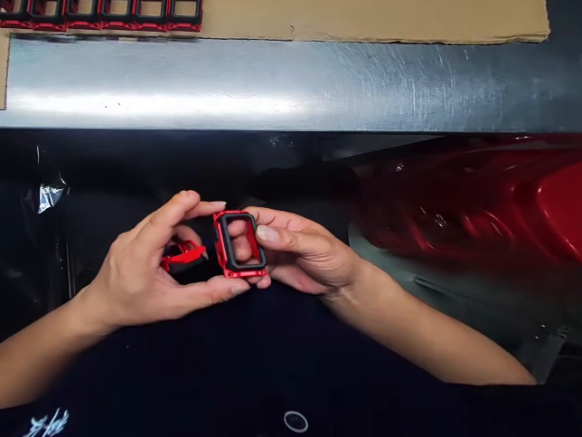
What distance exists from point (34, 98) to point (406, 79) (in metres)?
0.372

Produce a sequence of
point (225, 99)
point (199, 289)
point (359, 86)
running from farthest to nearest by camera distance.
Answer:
point (359, 86) → point (225, 99) → point (199, 289)

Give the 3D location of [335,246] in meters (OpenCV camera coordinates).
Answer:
(0.030, 0.027, 0.248)

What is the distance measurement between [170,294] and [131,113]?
0.696 feet

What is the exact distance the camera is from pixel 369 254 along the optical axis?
1336mm

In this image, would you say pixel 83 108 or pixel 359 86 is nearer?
pixel 83 108

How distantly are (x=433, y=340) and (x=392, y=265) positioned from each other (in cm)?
112.5

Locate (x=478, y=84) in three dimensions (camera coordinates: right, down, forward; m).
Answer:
(0.186, -0.185, 0.347)

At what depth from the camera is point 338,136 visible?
3.401 feet

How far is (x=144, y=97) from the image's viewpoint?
0.227m

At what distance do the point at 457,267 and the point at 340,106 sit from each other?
133.6cm

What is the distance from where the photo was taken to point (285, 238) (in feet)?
0.713

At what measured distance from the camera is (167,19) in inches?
7.99

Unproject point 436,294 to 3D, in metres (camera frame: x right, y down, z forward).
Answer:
(0.540, 0.386, 1.509)

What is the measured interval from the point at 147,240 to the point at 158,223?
0.016m

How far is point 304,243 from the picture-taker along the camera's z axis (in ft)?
0.749

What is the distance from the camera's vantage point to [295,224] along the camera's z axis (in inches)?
10.49

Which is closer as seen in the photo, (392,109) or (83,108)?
(83,108)

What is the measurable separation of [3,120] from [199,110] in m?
0.191

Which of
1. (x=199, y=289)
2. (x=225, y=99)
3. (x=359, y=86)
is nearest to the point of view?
(x=199, y=289)

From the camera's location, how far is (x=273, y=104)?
10.80 inches

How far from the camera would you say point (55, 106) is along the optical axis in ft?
0.649
